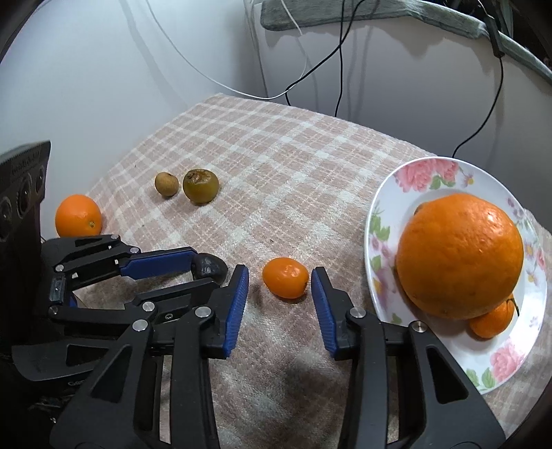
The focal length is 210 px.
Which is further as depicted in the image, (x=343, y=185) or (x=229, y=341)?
(x=343, y=185)

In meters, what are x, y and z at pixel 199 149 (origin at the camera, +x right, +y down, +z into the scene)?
(-0.102, -0.089, 0.253)

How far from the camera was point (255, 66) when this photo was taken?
0.431 m

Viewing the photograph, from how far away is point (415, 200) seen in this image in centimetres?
13.5

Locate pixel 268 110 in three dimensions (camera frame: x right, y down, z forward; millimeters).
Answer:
(-13, -158, 284)

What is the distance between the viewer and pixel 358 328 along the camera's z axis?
6.8cm

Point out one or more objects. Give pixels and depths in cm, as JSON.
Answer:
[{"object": "plum", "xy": [209, 266], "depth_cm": 13.3}, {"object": "small mandarin", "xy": [285, 282], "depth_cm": 11.9}, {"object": "flowered plate", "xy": [445, 169], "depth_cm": 13.6}]

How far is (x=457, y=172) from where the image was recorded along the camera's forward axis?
132 millimetres

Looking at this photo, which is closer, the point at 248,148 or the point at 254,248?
the point at 254,248

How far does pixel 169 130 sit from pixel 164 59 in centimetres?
15.0

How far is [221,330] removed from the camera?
0.070m

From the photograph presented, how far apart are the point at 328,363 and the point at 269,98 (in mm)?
572

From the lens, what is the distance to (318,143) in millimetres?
221

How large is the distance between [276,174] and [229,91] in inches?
13.97

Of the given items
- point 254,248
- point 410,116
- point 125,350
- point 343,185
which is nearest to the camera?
point 125,350

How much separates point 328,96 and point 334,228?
1.212ft

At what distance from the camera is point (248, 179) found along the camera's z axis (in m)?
0.202

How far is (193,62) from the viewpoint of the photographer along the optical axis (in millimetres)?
316
